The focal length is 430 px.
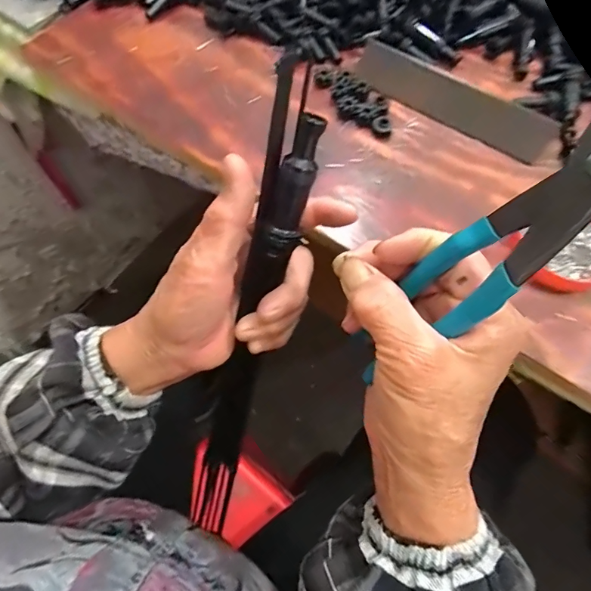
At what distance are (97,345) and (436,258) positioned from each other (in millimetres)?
197

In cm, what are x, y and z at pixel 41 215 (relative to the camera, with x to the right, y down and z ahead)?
(-51.8, -16.5, 88.8)

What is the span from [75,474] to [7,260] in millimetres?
785

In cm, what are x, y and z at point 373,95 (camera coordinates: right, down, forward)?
(7.5, -19.1, 41.5)

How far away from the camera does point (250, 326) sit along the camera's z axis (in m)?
0.258

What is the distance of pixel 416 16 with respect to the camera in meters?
0.447

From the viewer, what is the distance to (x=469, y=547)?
199mm

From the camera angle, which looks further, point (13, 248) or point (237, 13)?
point (13, 248)

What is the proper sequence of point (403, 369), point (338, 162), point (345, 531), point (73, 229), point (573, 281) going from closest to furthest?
point (403, 369) → point (345, 531) → point (573, 281) → point (338, 162) → point (73, 229)

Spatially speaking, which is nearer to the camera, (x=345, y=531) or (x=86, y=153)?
(x=345, y=531)

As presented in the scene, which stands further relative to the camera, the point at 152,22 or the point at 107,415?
the point at 152,22

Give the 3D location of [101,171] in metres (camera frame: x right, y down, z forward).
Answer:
(-0.406, -0.260, 0.909)

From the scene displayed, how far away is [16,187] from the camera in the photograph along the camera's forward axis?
807 mm

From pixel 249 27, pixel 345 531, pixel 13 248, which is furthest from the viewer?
pixel 13 248

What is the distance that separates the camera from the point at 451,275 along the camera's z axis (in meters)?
0.207

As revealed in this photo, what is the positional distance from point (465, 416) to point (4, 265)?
966mm

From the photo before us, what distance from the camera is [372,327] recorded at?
7.63 inches

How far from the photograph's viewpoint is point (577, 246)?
348 mm

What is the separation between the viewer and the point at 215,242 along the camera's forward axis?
21.9 centimetres

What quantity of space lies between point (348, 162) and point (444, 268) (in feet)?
0.690

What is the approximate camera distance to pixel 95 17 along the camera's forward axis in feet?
1.541

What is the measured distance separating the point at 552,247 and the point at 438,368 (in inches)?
2.51

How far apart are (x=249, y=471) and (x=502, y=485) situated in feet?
0.971
